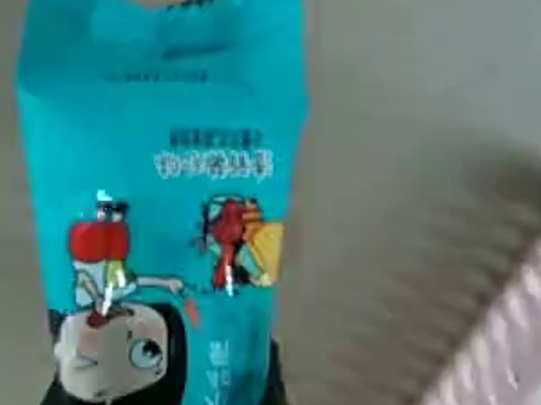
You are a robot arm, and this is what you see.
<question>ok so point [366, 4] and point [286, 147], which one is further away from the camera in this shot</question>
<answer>Point [366, 4].</answer>
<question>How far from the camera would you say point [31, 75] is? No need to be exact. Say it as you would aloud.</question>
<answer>Ten centimetres.</answer>
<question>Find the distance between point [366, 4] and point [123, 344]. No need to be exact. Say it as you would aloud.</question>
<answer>Thirty-five centimetres.</answer>
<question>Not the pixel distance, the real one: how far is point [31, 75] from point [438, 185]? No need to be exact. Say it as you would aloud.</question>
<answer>Thirty-six centimetres.</answer>
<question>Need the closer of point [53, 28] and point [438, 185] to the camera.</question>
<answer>Point [53, 28].</answer>
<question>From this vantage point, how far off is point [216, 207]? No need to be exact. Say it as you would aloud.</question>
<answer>Eleven centimetres.</answer>
